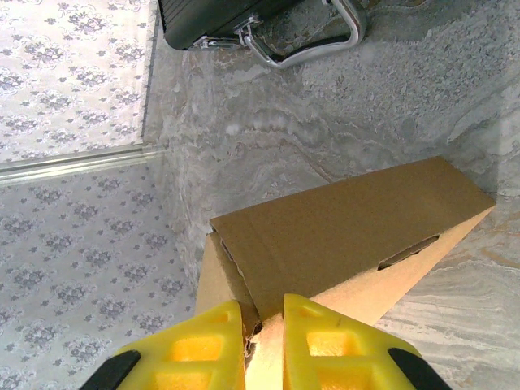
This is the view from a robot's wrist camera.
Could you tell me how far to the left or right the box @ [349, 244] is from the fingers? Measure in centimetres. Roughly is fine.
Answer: I'd say 3 centimetres to the right.
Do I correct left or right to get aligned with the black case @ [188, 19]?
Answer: From what I can see, left.
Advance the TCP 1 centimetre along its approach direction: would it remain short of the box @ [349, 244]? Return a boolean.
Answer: True
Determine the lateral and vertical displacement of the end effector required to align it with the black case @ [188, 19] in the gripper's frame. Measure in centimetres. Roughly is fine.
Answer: It's 6 centimetres to the left and 9 centimetres up.
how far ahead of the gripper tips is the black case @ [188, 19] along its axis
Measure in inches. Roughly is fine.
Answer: 9 inches more.
